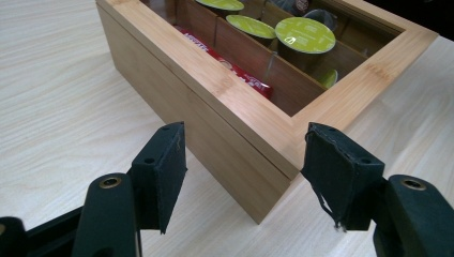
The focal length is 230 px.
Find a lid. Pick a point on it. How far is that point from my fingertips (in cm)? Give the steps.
Where the fingertips would meet: pixel (246, 143), depth ≈ 11.4 cm
Lid: pixel (303, 34), depth ≈ 20.2 cm
Forward = object depth − fingertip depth = 20.2 − 11.4 = 8.8 cm
Right of the fingertips ≈ 5.7 cm
Down from the fingertips ≈ -8.9 cm
Distance = √(forward² + right² + down²) = √(8.8² + 5.7² + (-8.9)²) = 13.8 cm
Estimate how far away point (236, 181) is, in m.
0.168
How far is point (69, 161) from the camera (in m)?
0.191
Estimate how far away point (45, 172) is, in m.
0.183
